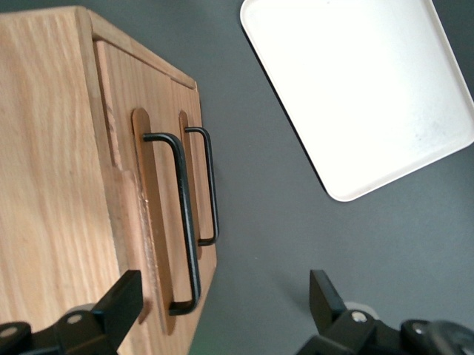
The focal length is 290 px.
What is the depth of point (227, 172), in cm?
52.5
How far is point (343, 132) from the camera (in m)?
0.491
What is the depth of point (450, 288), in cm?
53.0
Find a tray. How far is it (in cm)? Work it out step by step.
Location: (364, 73)
Edges: (284, 106), (443, 32)
Apparent span = √((443 − 284)² + (106 − 32)²) = 175 px
Physical span ≈ 27.2 cm
Distance = focal length × physical span ÷ apparent span = 290 × 27.2 ÷ 175 = 45.1 cm
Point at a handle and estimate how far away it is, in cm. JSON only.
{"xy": [209, 162], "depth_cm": 40.4}
